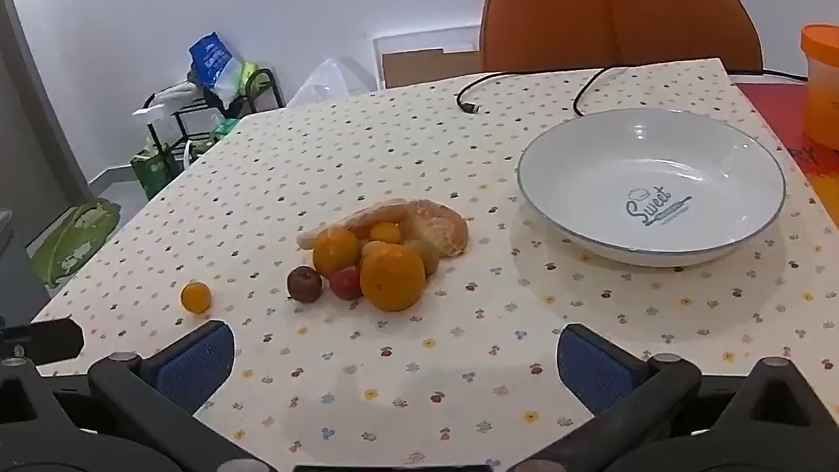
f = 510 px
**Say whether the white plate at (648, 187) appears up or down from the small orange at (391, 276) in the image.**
up

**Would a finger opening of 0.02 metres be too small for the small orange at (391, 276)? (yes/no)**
yes

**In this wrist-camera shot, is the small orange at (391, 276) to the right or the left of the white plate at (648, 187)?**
left

